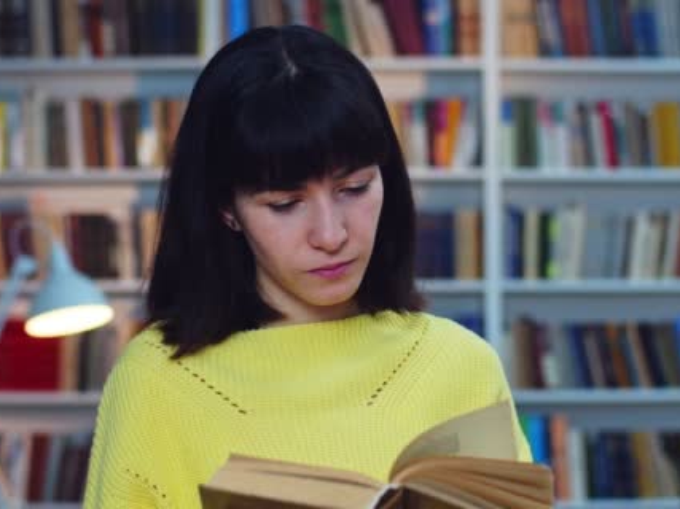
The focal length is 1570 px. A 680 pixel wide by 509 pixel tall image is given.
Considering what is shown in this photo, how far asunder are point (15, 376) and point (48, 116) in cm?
81

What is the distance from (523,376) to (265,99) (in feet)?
12.0

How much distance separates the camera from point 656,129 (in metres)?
4.90

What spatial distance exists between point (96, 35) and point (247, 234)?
3572 millimetres

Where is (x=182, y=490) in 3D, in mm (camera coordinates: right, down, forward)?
(-139, 209, 1383)

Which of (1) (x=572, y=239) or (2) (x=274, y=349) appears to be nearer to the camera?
(2) (x=274, y=349)

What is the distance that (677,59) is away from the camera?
4.93 m

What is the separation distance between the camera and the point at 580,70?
4.91 m

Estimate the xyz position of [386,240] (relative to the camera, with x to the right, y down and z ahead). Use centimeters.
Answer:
(4, -1, 153)

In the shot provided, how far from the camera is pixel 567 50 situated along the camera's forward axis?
4.91 metres

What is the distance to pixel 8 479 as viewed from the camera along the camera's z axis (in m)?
4.80

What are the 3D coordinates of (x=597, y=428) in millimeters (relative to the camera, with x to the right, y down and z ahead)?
(830, 561, 5077)

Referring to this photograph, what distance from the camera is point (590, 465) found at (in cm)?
488

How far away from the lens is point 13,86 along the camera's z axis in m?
4.96

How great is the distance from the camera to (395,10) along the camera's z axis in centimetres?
484

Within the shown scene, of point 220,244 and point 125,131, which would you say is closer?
point 220,244

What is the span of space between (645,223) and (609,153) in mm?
245

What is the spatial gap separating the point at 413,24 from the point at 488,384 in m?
3.47

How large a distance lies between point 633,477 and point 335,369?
141 inches

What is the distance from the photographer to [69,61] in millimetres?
4827
